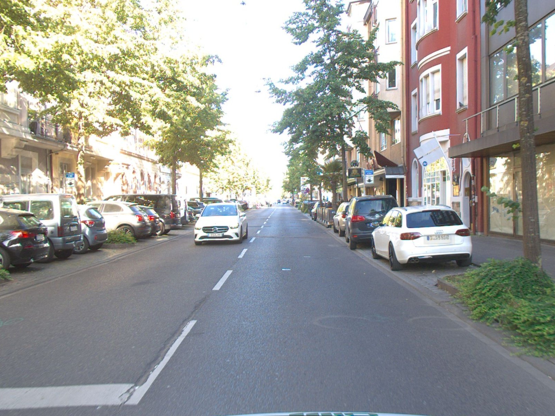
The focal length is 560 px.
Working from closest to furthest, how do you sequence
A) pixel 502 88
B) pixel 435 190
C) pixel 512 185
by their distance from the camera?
pixel 512 185 → pixel 502 88 → pixel 435 190

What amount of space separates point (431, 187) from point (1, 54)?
21.2 metres

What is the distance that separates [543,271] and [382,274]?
4.48 m

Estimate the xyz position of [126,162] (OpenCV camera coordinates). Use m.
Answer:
(-11.94, -3.46, 45.01)

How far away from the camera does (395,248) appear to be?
12.5 meters

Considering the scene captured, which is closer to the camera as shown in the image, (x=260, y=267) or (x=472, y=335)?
(x=472, y=335)

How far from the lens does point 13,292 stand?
35.2 feet

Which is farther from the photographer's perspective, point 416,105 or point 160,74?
point 416,105

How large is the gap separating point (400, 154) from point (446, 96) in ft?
31.2

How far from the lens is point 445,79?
969 inches

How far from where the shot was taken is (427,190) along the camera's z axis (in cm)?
2836

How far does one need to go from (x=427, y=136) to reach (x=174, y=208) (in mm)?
12591

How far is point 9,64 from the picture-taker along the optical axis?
11.8 m

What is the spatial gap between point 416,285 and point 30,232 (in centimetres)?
865

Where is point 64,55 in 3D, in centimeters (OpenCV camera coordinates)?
(-421, -288, 1129)

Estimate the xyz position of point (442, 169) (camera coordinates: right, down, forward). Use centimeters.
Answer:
(870, -192, 2917)

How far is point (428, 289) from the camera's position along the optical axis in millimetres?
9855

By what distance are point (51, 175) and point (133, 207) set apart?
9.70 m

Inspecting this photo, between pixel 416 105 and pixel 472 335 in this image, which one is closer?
pixel 472 335

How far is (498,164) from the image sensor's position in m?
19.3

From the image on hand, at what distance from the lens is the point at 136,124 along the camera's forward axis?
23.3m

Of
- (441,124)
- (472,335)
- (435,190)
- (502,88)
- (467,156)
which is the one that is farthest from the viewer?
(435,190)

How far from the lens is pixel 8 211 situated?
13.2 meters
